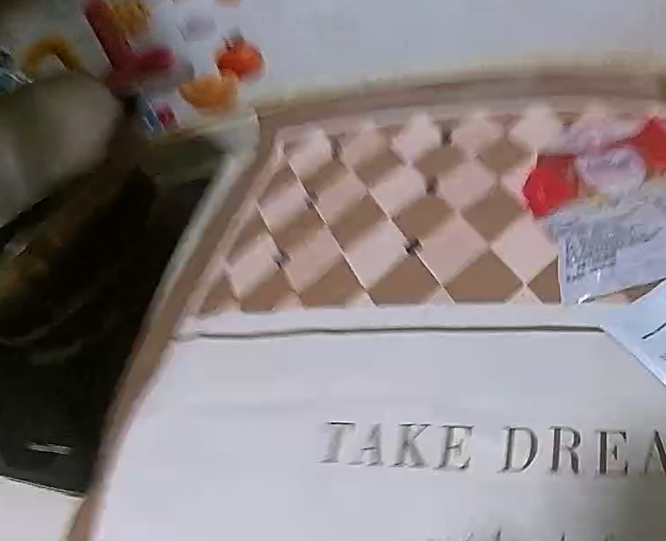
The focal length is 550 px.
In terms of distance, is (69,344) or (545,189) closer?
(545,189)

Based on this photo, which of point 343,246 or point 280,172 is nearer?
point 343,246

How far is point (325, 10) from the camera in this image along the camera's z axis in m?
0.591

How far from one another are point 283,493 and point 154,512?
10.9 centimetres

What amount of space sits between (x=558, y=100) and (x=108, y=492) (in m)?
0.572

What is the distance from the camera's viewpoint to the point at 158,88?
719mm

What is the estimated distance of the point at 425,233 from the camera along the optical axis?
0.456 metres

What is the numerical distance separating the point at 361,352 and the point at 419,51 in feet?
1.268

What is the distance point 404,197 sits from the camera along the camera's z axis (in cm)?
50.5

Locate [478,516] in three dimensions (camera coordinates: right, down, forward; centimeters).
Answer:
(7.7, 13.2, 26.6)

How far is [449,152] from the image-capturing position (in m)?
0.539

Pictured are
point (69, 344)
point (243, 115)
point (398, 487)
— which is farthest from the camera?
point (243, 115)

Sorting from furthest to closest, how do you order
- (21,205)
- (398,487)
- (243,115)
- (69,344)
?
(243,115) > (69,344) > (21,205) > (398,487)

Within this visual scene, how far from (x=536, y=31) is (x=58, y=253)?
1.720 ft

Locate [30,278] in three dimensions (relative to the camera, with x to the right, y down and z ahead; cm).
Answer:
(-29.0, -1.3, 46.9)

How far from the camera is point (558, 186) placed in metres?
0.445

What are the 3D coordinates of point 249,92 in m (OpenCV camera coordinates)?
(-0.117, -0.237, 0.695)

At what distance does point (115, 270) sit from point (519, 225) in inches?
15.50

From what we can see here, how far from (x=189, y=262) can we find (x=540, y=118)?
38.8 cm

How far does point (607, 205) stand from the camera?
40.9 centimetres

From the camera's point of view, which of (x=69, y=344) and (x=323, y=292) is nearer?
(x=323, y=292)

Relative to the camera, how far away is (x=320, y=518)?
0.302 meters

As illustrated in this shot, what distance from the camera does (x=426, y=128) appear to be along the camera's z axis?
590mm
